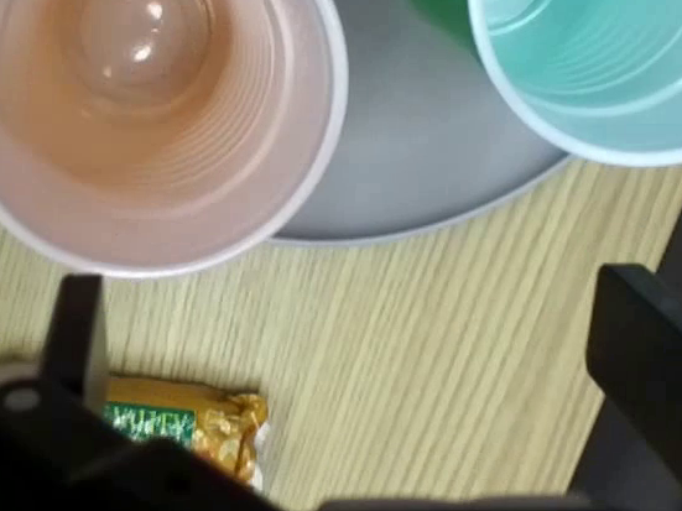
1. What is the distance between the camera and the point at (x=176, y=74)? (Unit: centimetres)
31.1 cm.
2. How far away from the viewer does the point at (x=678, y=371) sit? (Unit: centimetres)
14.4 cm.
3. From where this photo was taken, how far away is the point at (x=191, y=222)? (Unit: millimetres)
246 mm.
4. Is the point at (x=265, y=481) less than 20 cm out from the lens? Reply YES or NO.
NO.
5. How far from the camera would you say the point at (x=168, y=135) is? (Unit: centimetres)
29.9 cm.
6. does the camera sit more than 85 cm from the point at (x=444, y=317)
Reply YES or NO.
NO.
